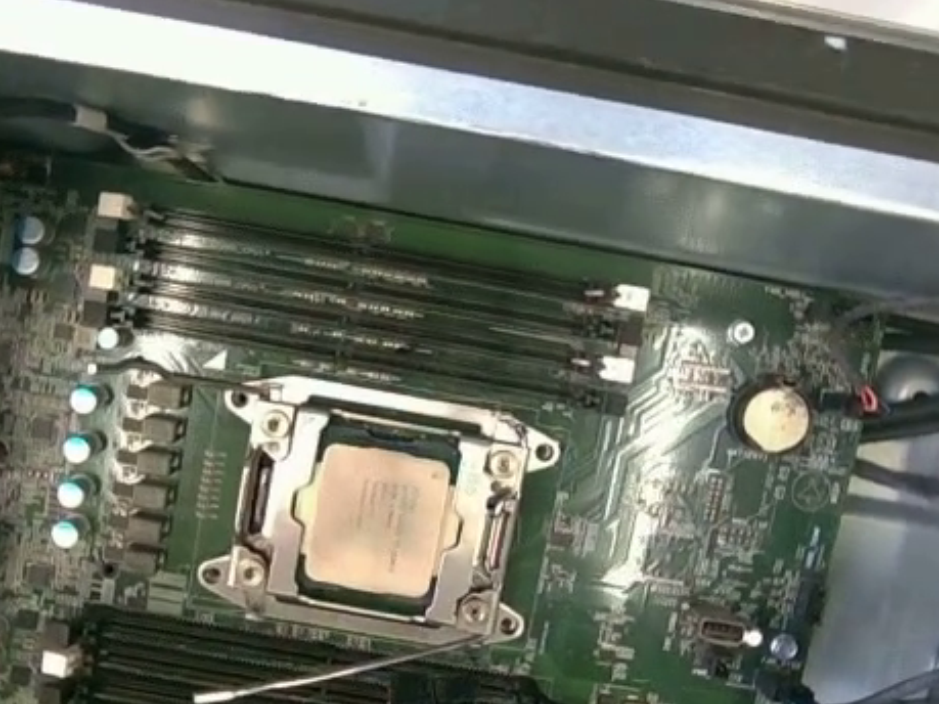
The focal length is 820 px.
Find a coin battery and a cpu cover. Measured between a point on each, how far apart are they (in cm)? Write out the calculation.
Coin battery: at (770, 416), depth ≈ 24.2 cm
Cpu cover: at (264, 510), depth ≈ 24.6 cm
Gap across the image ≈ 15.4 cm
Depth gap = 24.6 - 24.2 = 0.4 cm
Distance = sqrt(gap across the image^2 + depth gap^2) = sqrt(15.4^2 + 0.4^2) = 15.4 cm
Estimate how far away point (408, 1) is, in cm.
9.2
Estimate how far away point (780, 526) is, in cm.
25.2
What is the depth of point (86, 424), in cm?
24.7
